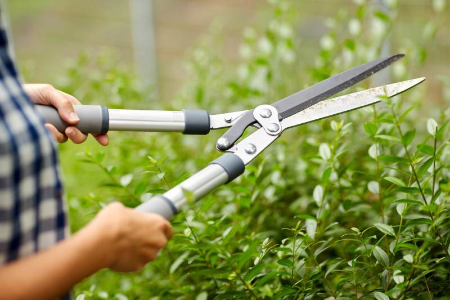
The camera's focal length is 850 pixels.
[request] How long is the upper shear blade at column 310, row 96 in reality?
[reply] 1.1 feet
[request] What's the spatial distance between the telescopic handle at column 131, row 120 and the gray rubber grip at column 85, row 115?
[reply] 0.2 feet
[request] How far would I have to move to get from the upper shear blade at column 310, row 96 to the hedge shears at column 238, row 124 in a straight line?
[reply] 0.4 feet
